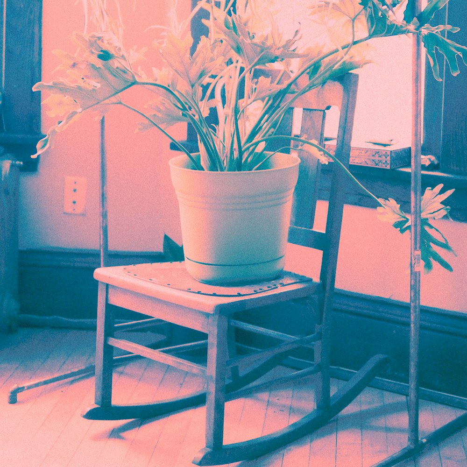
distance camera to the chair seat (feet) ... 7.1
distance camera to the metal rod seen at (103,198) (feet) ... 8.5
the white plastic pot width (real) (feet) ... 0.9
far object the decorative box vs the white plastic pot ... decorative box
the chair backrest tip-to-tip length (feet) ... 1.6
distance from camera to the chair backrest (feet) ... 7.9
